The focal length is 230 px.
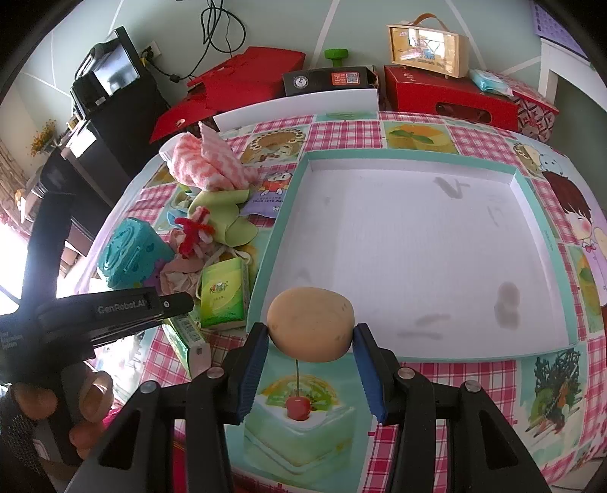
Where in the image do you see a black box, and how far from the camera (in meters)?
(330, 79), 0.358 meters

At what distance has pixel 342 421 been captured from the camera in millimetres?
138

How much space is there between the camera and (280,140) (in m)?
0.351

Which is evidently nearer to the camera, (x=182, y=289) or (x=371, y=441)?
(x=371, y=441)

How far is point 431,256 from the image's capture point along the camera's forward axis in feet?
0.611

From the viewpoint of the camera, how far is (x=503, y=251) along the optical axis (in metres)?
0.168

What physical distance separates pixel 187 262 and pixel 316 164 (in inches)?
7.49

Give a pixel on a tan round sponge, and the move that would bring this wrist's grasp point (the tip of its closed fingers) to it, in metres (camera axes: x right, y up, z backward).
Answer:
[311, 324], offset (0.001, 0.009, 0.019)

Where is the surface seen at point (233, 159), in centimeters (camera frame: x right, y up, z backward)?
(-8.9, 12.9, -24.8)

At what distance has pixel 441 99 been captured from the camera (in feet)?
1.116

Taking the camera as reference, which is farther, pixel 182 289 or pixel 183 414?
pixel 182 289

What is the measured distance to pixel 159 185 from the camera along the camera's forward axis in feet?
1.265

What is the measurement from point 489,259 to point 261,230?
237mm

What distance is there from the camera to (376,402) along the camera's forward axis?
0.070m

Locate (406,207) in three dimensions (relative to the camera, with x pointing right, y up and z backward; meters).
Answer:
(0.102, 0.062, -0.220)

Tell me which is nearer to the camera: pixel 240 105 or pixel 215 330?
pixel 215 330

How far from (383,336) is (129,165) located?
2.796ft

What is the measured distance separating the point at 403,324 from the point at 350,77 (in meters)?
0.466

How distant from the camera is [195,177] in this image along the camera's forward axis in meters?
0.222
